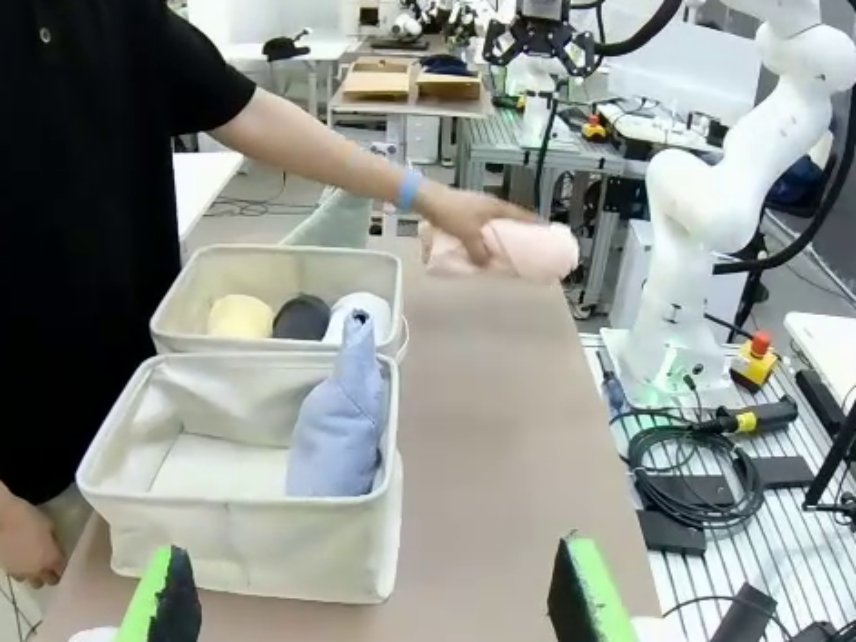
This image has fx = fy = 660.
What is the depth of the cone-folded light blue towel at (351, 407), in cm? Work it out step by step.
True size ≈ 7.7 cm
Edges: (306, 401), (385, 412)
Apparent size = √((385 − 306)² + (412 − 401)²) = 80 px
Depth = focal length × true size ÷ apparent size = 660 × 7.7 ÷ 80 = 63.5 cm
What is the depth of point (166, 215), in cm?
79.0
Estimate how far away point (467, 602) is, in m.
0.59
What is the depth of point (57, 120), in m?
0.57
